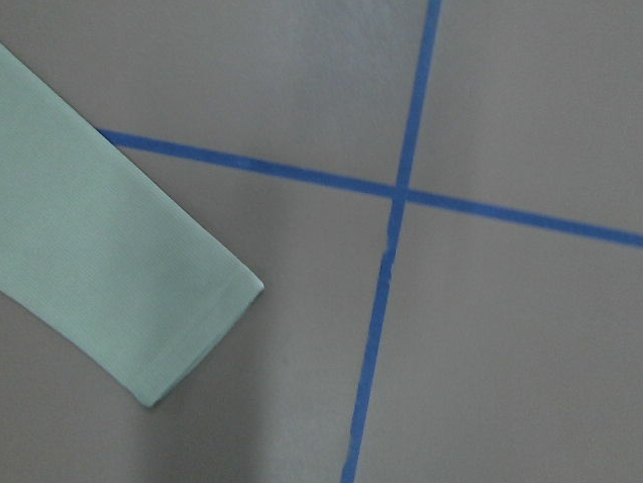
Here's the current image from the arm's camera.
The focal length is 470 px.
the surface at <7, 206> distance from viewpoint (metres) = 0.361
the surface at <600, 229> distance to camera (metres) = 0.370
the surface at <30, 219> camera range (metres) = 0.363
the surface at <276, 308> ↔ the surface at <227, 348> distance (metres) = 0.049
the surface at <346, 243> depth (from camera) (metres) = 0.369
